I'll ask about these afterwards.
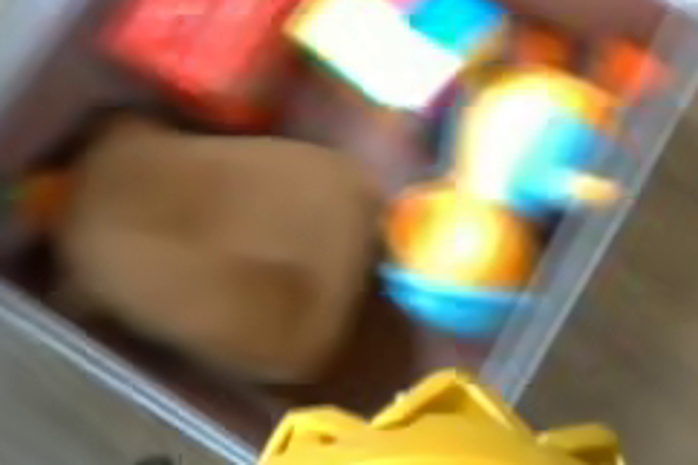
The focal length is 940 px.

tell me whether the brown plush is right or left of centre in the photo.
left
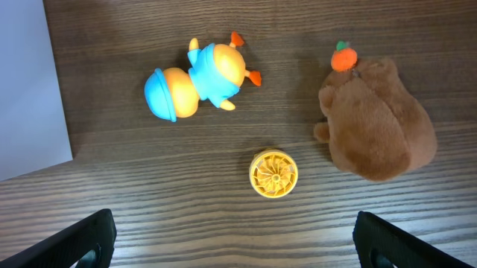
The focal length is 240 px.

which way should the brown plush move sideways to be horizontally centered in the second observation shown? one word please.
left
